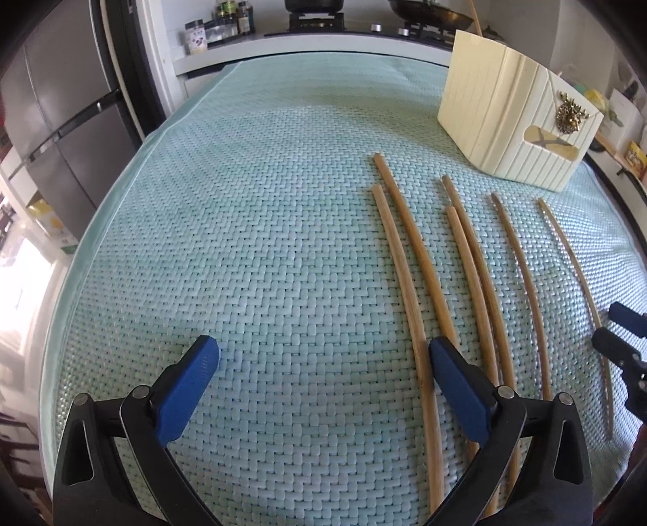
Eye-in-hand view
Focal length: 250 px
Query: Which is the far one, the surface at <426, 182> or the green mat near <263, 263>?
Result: surface at <426, 182>
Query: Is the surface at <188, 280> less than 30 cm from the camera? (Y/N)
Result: Y.
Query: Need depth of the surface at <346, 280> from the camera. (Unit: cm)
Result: 13
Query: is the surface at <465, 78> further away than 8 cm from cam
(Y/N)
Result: Y.
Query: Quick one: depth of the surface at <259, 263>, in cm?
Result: 14
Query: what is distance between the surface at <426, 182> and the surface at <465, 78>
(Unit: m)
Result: 0.13
